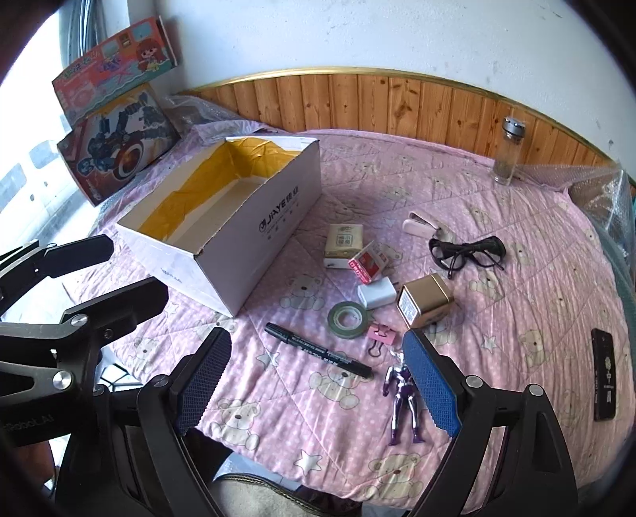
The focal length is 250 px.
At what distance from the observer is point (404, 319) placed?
0.290 meters

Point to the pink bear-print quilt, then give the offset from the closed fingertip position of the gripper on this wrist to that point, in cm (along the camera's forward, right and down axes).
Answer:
(302,422), offset (8.9, -1.4, 12.9)

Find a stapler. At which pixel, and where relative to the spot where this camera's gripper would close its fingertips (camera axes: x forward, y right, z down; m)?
[421,227], offset (0.243, 0.174, -0.096)

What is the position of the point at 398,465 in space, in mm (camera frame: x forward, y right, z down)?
(175, 85, 204)

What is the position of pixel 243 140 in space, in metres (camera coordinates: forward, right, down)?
(0.452, -0.149, -0.256)

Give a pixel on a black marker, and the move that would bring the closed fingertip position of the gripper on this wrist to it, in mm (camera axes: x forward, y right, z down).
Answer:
(318, 351), offset (131, 3, 60)

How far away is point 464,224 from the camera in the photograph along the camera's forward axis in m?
0.398

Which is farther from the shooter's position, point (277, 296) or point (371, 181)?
point (371, 181)

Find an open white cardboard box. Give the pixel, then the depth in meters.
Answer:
(254, 239), 0.307 meters

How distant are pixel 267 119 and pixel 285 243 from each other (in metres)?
0.626

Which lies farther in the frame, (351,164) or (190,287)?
(351,164)

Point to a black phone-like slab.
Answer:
(604, 378)

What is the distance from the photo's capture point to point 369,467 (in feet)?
0.585

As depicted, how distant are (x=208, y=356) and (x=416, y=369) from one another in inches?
3.44

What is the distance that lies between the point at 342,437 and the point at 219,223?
0.414m

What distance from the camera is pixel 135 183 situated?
62.5 cm

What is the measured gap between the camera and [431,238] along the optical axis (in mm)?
348

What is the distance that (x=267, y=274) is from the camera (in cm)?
35.6

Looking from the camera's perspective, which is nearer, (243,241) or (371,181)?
(243,241)

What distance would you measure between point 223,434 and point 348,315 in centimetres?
20.9

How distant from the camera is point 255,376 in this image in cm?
25.7

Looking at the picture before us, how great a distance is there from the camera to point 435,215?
1.368ft
